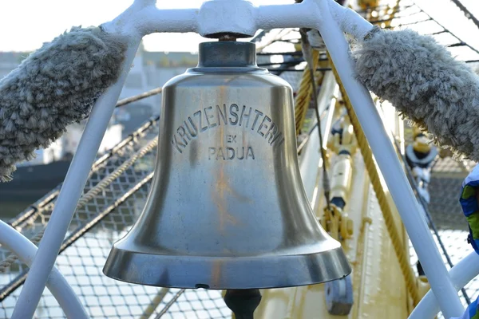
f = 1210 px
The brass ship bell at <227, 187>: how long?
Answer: Approximately 0.43 m
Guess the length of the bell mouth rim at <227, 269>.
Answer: Approximately 0.41 m
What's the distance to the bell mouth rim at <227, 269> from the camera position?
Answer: Approximately 1.97 m
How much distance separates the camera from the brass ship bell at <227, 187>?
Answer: Approximately 2.09 m
